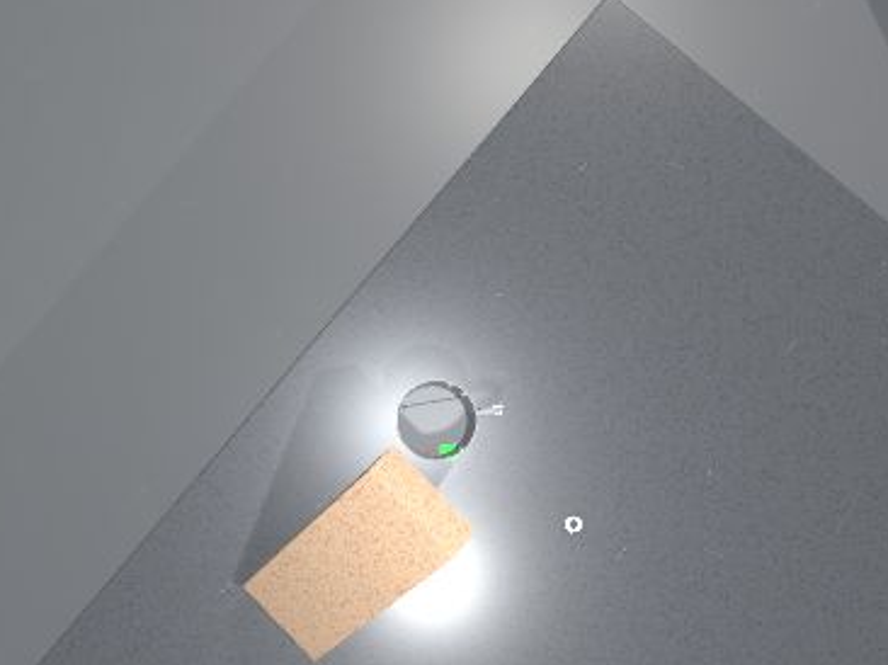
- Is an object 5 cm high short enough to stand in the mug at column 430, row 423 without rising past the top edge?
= yes
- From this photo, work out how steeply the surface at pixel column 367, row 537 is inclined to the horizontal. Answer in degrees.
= 44
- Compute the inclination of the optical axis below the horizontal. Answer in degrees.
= 83
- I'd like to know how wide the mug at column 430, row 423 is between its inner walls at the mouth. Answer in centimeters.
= 8
